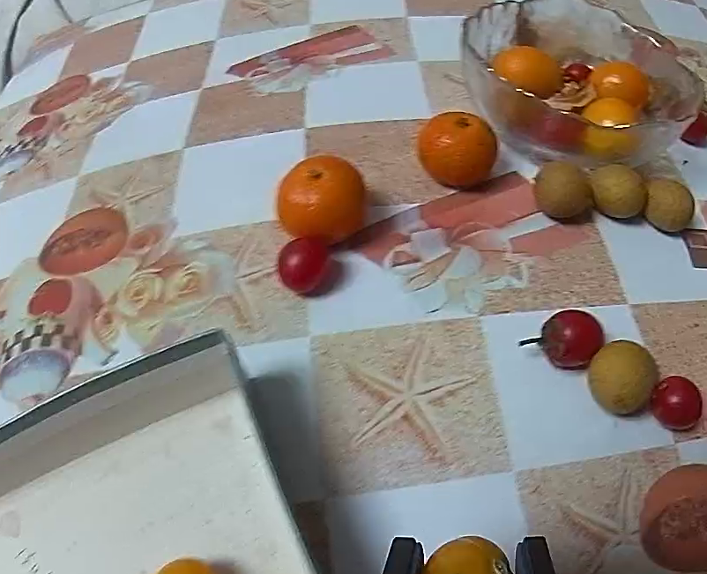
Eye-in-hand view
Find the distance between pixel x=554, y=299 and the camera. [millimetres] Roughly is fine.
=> 211 mm
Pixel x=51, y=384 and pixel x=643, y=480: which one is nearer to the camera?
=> Pixel x=643, y=480
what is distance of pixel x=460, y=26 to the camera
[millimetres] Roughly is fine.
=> 344 mm
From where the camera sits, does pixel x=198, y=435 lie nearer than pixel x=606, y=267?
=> Yes
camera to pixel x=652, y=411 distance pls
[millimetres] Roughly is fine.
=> 171 mm
